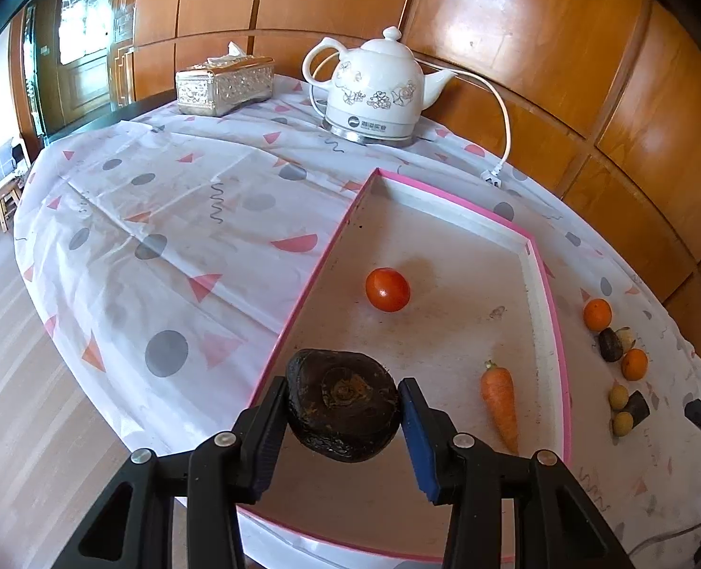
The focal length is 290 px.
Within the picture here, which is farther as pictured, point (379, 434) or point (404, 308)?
point (404, 308)

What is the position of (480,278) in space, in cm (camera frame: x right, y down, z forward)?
(11.8, -0.7, 24.6)

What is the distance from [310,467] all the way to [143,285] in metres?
0.169

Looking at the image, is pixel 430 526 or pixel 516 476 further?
pixel 430 526

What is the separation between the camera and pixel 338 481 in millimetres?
123

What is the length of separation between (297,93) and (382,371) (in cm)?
62.5

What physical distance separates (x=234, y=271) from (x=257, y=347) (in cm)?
6.5

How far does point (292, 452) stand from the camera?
0.420 feet

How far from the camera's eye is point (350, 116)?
38.2 centimetres

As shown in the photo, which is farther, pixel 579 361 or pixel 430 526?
pixel 579 361

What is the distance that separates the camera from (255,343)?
0.546 ft

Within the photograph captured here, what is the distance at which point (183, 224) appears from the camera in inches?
8.77

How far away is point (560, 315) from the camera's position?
0.829 ft

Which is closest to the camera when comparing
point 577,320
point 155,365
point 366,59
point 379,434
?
point 379,434

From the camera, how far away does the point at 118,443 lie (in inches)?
5.02

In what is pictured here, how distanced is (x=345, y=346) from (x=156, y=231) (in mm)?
190

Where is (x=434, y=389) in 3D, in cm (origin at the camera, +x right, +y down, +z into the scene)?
(5.3, 6.5, 16.8)

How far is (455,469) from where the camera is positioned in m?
0.064

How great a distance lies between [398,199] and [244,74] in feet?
1.308

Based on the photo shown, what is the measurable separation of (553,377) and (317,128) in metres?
0.450

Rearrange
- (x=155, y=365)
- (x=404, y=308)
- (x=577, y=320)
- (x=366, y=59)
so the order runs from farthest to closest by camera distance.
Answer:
1. (x=366, y=59)
2. (x=577, y=320)
3. (x=404, y=308)
4. (x=155, y=365)

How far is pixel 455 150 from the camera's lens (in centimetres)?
45.9

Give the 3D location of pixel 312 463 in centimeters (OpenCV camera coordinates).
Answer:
(-1.9, 9.0, 12.6)
